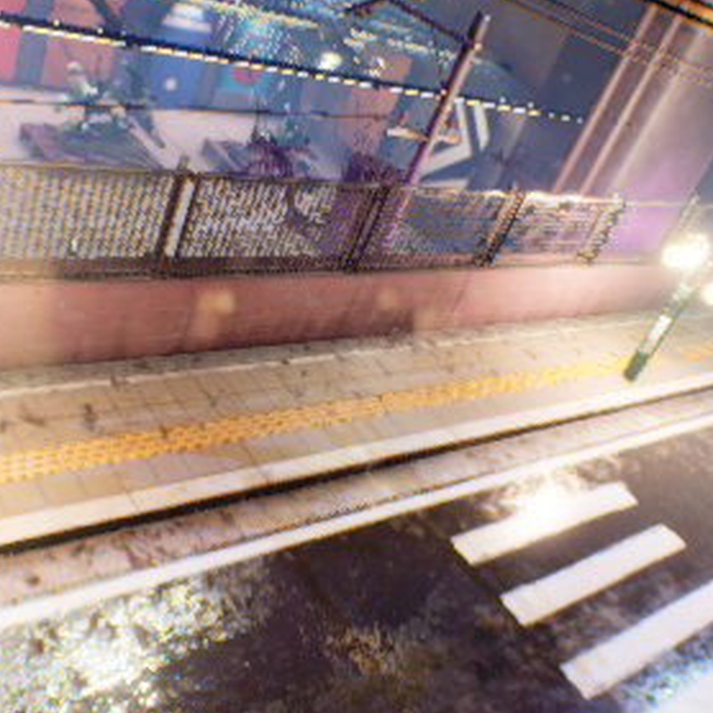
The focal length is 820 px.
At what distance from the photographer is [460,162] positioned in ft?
96.6

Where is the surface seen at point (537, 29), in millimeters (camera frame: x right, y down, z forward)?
(6040, -11130, 27565)

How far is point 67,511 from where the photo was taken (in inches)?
264

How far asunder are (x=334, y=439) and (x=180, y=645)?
3027 millimetres

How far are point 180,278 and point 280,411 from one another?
5.98 ft

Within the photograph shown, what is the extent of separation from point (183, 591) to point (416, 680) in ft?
6.78

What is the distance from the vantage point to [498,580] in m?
8.37

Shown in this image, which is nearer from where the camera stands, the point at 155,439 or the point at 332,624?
the point at 332,624

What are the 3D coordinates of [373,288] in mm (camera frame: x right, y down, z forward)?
(179, -880, 10299)

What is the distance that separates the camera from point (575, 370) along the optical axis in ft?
40.9

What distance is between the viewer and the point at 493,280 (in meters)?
11.9

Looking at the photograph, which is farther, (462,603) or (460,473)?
(460,473)

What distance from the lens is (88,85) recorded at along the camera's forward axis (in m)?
25.1

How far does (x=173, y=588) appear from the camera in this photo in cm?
677

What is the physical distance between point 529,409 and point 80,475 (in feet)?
20.0

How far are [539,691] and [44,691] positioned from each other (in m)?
4.16

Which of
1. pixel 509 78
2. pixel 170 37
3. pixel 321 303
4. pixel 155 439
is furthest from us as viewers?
pixel 170 37

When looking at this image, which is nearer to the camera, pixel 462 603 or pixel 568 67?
pixel 462 603

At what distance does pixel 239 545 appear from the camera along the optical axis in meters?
7.44

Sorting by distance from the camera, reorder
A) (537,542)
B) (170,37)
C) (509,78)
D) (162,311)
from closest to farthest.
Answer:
(162,311) < (537,542) < (509,78) < (170,37)

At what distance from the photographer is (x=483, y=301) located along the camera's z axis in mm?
12045

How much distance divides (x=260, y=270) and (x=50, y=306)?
2.30m

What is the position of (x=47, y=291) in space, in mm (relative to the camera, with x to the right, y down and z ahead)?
(-2875, -620, 7409)
